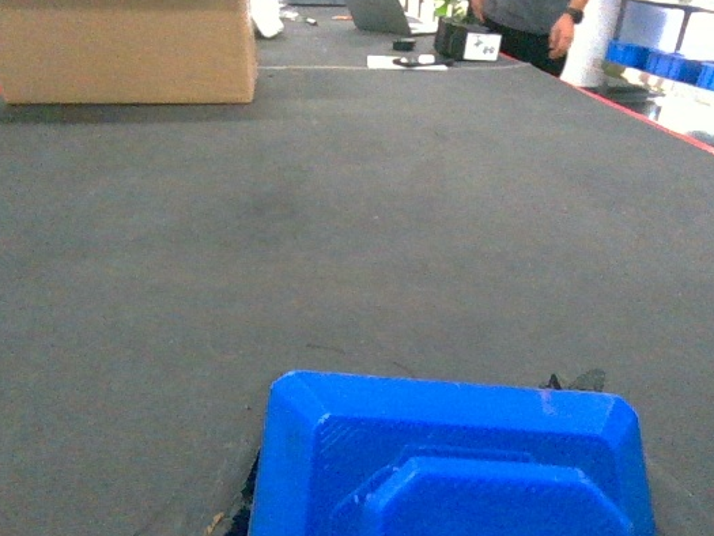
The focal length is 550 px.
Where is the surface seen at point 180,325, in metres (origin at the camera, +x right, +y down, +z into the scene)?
(-0.151, 0.050, 0.475)

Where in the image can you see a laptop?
[373, 0]

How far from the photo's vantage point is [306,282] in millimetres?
537

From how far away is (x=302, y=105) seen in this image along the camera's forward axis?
3.641 feet

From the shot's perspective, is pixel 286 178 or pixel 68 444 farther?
pixel 286 178

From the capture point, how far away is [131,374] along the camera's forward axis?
0.421 metres

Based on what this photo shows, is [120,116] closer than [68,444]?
No

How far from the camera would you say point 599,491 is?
60mm

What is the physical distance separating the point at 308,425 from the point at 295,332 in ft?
1.346

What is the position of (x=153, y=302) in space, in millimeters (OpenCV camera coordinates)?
(-185, 32, 504)

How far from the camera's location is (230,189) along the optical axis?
73.7cm

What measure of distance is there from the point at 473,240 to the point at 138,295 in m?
0.357

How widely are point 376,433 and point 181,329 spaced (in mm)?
435

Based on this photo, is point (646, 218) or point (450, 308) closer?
point (450, 308)

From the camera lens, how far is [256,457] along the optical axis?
0.243 feet

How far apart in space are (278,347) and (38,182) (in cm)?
49.8

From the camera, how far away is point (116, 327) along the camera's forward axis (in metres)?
0.472

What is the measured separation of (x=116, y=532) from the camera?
0.311 meters
